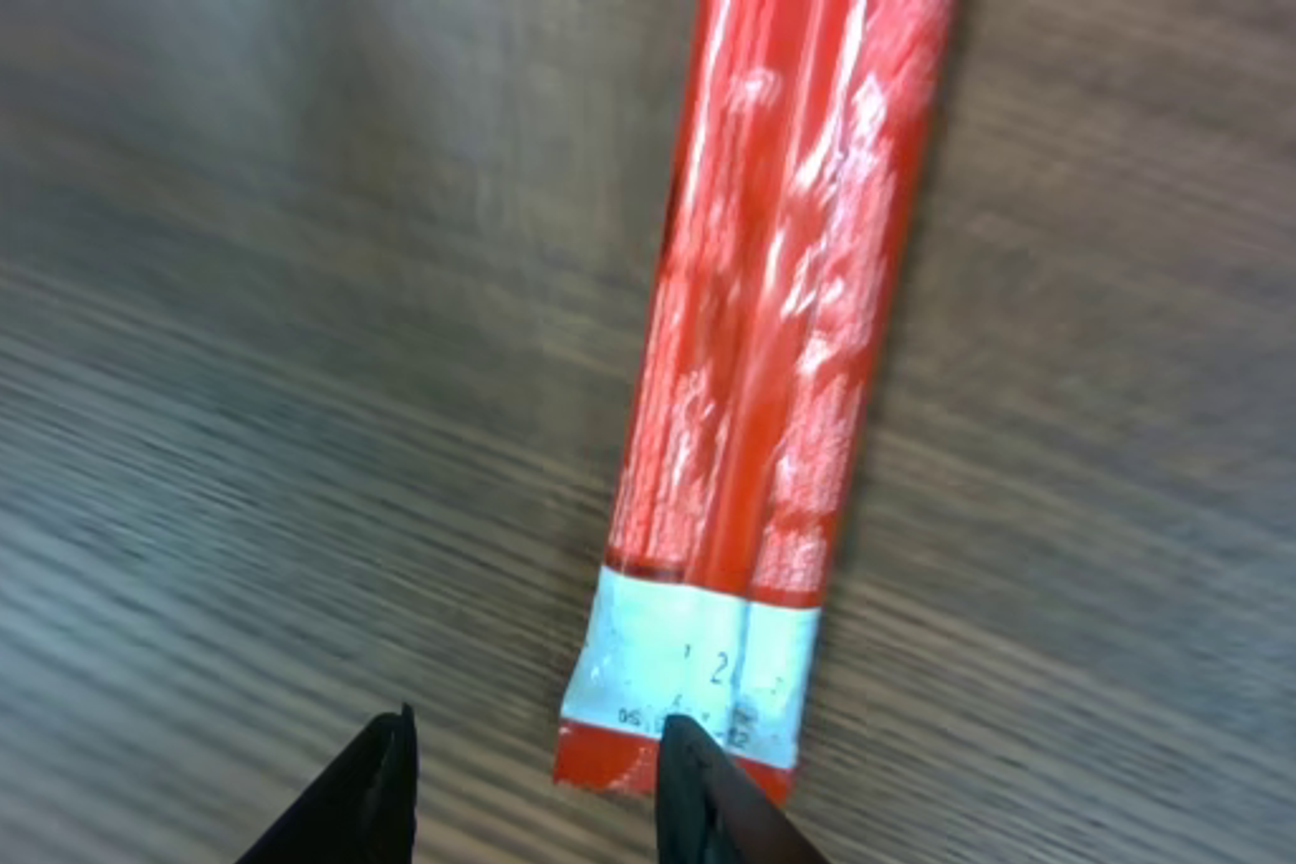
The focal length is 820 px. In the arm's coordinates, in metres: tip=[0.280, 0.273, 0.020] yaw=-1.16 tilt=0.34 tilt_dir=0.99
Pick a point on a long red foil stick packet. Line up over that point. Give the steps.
Long red foil stick packet: at (809, 66)
Going straight down, the gripper lands at: (557, 693)
Error right in the picture ≈ 0.029 m
Error up in the picture ≈ 0.079 m
Picture right, in the arm's axes = (cos(yaw), sin(yaw)) = (cos(-1.16), sin(-1.16)) = (0.399, -0.917)
Picture up, in the arm's axes = (-sin(yaw), cos(yaw)) = (0.917, 0.399)
Move = error right × picture right + error up × picture up = 0.029 × (0.399, -0.917) + 0.079 × (0.917, 0.399) = (0.084, 0.005) m
New position = tip + move = (0.280, 0.273) + (0.084, 0.005) = (0.364, 0.278) m
Length of the move = √(0.084² + 0.005²) = 0.084 m
Lined up already (within 0.02 m)? 0.084 ≥ 0.02, so no
